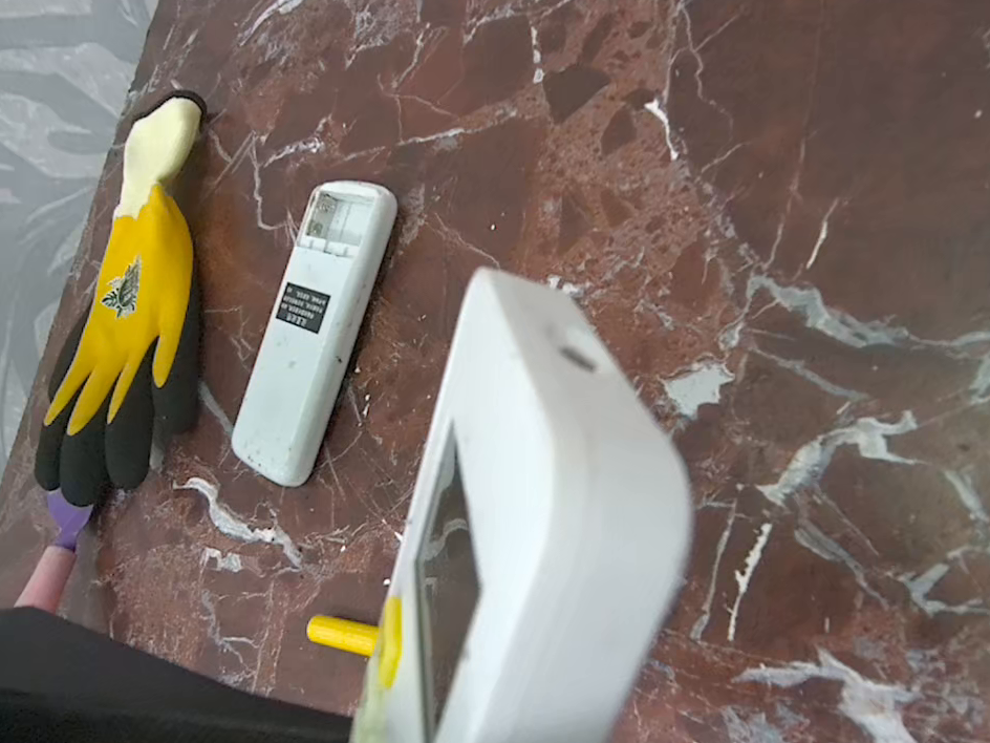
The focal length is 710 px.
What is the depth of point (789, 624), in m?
0.190
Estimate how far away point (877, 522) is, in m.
0.183
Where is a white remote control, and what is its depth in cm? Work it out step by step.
Position in the image: (348, 220)
Edges: (264, 475), (360, 182)
Size in the image = √((360 − 264)² + (475 − 182)²) = 308 px
Physical size ≈ 13.3 cm
Depth = focal length × physical size / size in the image = 710 × 13.3 / 308 = 30.7 cm
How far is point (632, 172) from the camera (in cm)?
25.4
